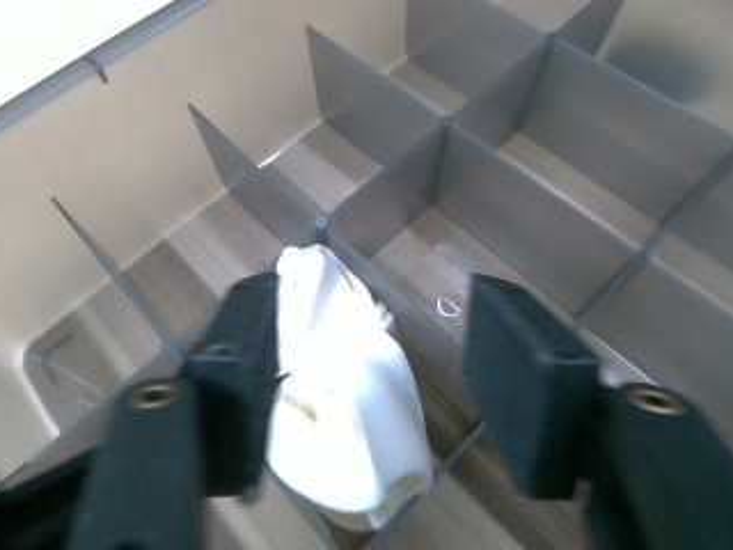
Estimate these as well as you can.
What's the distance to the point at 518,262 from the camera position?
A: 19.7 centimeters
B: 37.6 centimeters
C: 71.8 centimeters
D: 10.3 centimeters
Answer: A: 19.7 centimeters
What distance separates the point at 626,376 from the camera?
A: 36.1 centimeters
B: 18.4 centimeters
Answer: B: 18.4 centimeters
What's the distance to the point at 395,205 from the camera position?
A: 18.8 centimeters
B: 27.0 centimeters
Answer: A: 18.8 centimeters
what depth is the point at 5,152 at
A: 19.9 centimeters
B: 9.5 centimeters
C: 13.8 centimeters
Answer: C: 13.8 centimeters
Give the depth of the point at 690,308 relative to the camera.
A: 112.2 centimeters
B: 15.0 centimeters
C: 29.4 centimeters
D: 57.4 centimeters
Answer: B: 15.0 centimeters
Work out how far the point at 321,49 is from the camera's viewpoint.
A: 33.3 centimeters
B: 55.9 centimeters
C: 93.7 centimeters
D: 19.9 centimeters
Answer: D: 19.9 centimeters
